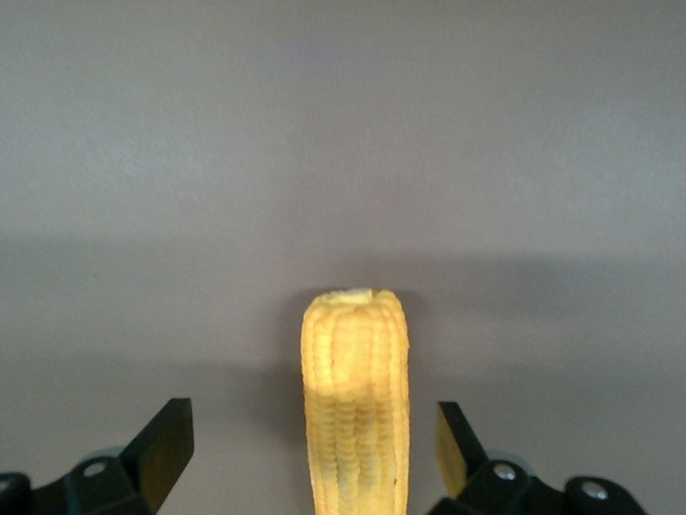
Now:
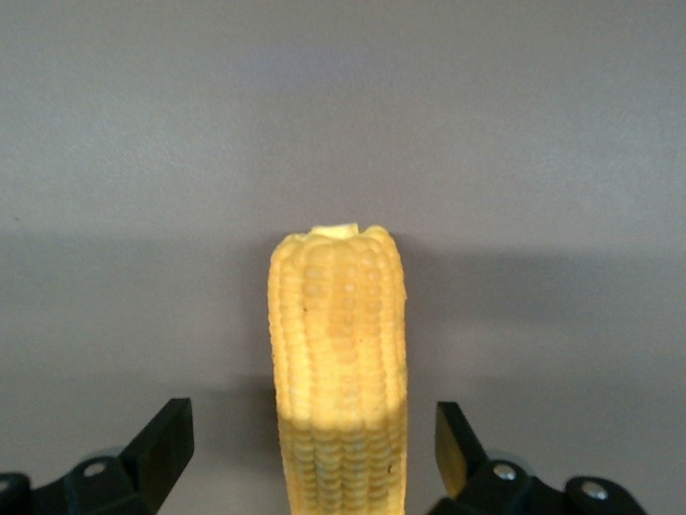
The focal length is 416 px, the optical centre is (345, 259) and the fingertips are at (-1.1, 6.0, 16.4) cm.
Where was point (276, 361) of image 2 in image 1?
[307, 396]
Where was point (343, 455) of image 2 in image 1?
[360, 471]
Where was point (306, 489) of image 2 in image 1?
[330, 495]
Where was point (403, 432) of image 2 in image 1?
[406, 453]
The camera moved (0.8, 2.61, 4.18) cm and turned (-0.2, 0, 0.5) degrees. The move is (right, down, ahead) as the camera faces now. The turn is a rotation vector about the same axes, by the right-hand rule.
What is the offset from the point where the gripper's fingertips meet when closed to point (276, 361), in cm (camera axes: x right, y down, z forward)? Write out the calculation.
Same point in image 1: (307, 396)
Lens distortion: small
With the camera's turn undone = (307, 396) rotated by (0.2, 0, -0.5) degrees = (308, 395)
Shift in y = 395 − 361 = 34 px
Pixels from centre = 395 − 259 = 136 px
Depth = (focal length × move down − pixels from centre × move ahead) / shift = (416 × 2.61 − 136 × 4.18) / 34 = (1085.76 − 568.48) / 34 = 517.28 / 34 = 15.2 cm
Right of the camera = (x − centre x) × depth / focal length = (276 − 345) × 15.2 / 416 = -2.5 cm
Down from the camera = (y − centre y) × depth / focal length = (361 − 259) × 15.2 / 416 = 3.7 cm
Offset = (right, down, depth) − fingertips = (-2.5, 3.7, 15.2) − (-1.1, 6.0, 16.4) = (-1.4, -2.3, -1.2) cm
Is that point where the fingertips would close? no
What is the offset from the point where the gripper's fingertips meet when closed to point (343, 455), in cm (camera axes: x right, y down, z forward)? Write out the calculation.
Same point in image 1: (360, 471)
Lens distortion: small
With the camera's turn undone = (360, 471) rotated by (0.2, 0, -0.5) degrees = (362, 469)
Shift in x = 362 − 343 = 19 px
Pixels from centre = 362 − 345 = 17 px
Depth = (focal length × move right − pixels from centre × move ahead) / shift = (416 × 0.8 − 17 × 4.18) / 19 = (332.8 − 71.06) / 19 = 261.74 / 19 = 13.8 cm
Right of the camera = (x − centre x) × depth / focal length = (343 − 345) × 13.8 / 416 = -0.1 cm
Down from the camera = (y − centre y) × depth / focal length = (455 − 259) × 13.8 / 416 = 6.5 cm
Offset = (right, down, depth) − fingertips = (-0.1, 6.5, 13.8) − (-1.1, 6.0, 16.4) = (1.0, 0.5, -2.6) cm
Is that point where the fingertips would close? maybe
